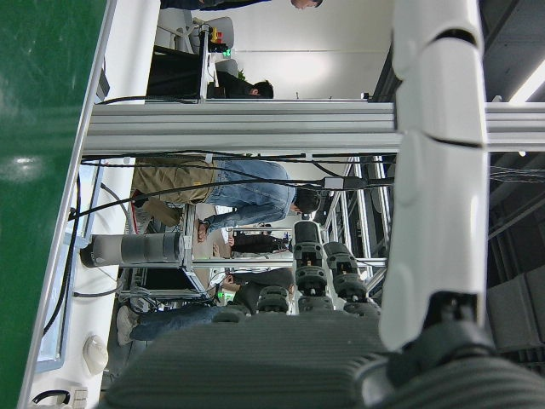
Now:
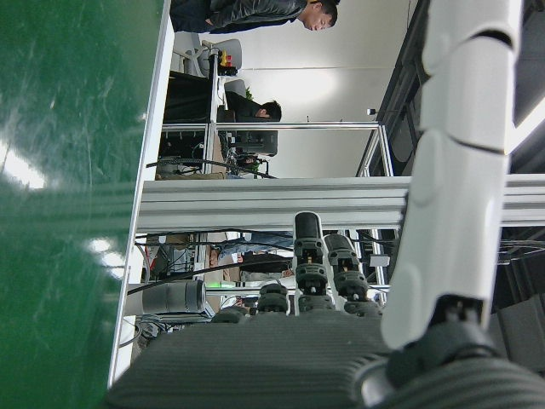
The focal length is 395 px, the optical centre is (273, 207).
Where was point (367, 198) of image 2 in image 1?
[322, 121]
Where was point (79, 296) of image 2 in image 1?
[16, 139]
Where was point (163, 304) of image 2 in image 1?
[141, 254]
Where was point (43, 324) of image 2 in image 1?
out of view
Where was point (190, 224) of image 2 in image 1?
[152, 144]
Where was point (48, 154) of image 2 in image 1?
out of view
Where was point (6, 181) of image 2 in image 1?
out of view
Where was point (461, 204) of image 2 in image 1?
moved
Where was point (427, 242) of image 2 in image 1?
on the gripper
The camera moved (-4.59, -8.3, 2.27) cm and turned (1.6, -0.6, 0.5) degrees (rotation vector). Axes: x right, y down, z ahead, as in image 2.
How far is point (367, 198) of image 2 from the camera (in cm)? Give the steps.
In image 1: (322, 121)
Lens distortion: small
Without the rotation = (322, 121) rotated by (-1.6, 0.6, -0.5) degrees = (325, 132)
Parallax in y = 132 - 198 = -66 px
Pixels from centre = 132 - 207 = -75 px
Depth = (focal length · move down - pixels from centre · move ahead) / parallax = (395 · (-8.3) - (-75) · 2.27) / (-66) = (-3278.5 - (-170.25)) / (-66) = -3108.25 / (-66) = 47.1 cm
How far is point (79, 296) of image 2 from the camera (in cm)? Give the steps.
In image 1: (16, 139)
Lens distortion: small
Without the rotation = (16, 139) rotated by (-1.6, 0.6, -0.5) degrees = (22, 153)
Parallax in y = 153 - 296 = -143 px
Pixels from centre = 153 - 207 = -54 px
Depth = (focal length · move down - pixels from centre · move ahead) / parallax = (395 · (-8.3) - (-54) · 2.27) / (-143) = (-3278.5 - (-122.58)) / (-143) = -3155.92 / (-143) = 22.1 cm
